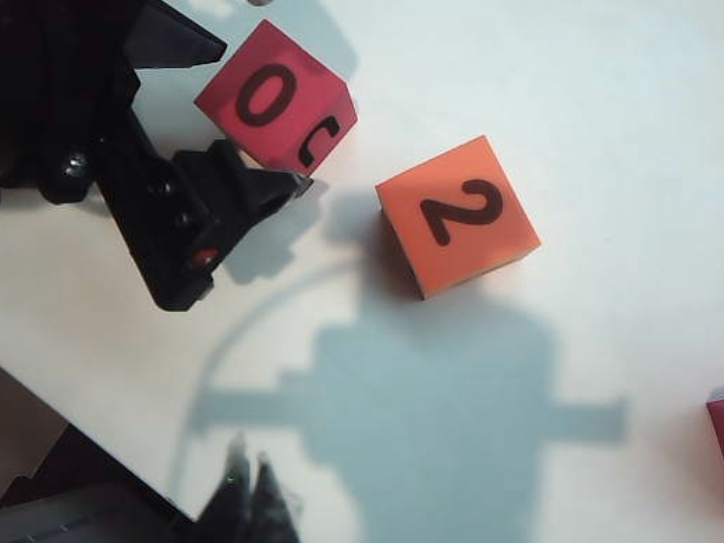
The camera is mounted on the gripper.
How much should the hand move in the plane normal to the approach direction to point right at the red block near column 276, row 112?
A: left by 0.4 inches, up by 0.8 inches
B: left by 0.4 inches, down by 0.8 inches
B
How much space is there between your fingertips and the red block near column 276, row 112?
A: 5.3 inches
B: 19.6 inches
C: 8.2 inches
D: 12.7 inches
C
